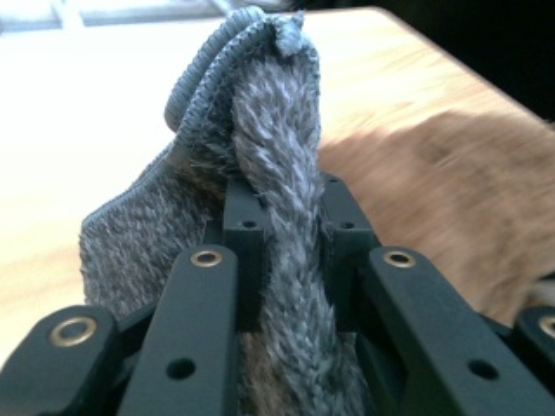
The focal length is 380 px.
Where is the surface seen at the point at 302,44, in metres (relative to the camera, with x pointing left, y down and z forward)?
(-0.007, -0.044, 0.101)

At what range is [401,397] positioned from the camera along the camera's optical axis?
6.3 cm

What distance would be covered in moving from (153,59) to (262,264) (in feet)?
1.21

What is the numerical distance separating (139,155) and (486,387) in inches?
11.46

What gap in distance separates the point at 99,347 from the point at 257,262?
0.125ft

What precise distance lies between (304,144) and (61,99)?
0.30 metres

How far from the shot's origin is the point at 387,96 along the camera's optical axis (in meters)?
0.44

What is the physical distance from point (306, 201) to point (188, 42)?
15.61 inches

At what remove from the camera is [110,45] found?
0.39 metres

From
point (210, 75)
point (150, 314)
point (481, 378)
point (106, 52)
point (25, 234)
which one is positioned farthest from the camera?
point (106, 52)

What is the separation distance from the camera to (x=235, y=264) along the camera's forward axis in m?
0.07

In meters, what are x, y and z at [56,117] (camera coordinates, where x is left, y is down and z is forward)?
(0.184, -0.076, 0.303)

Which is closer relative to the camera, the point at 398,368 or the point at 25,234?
the point at 398,368

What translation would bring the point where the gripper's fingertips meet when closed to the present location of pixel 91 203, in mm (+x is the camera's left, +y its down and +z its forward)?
(130, 1, 149)

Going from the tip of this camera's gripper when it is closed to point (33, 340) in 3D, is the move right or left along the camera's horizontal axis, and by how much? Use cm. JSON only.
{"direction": "left", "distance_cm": 3.7}

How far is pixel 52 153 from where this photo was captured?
0.911 feet

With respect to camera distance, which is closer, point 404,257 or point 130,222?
point 404,257

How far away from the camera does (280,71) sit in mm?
101

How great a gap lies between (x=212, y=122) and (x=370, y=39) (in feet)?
1.64

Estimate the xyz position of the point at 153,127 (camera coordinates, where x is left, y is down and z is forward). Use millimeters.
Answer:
(108, -70, 321)

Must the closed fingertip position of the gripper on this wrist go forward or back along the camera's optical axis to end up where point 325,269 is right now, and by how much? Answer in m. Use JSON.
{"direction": "back", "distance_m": 0.020}

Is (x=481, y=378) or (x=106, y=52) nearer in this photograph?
(x=481, y=378)

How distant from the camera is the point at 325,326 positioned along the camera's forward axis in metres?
0.08

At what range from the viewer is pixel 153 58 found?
0.39 meters

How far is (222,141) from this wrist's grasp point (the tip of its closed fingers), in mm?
24

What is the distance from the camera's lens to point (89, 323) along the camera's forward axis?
0.06 m

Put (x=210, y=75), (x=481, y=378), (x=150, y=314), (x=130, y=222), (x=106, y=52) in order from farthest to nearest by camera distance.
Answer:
(x=106, y=52) → (x=130, y=222) → (x=210, y=75) → (x=150, y=314) → (x=481, y=378)
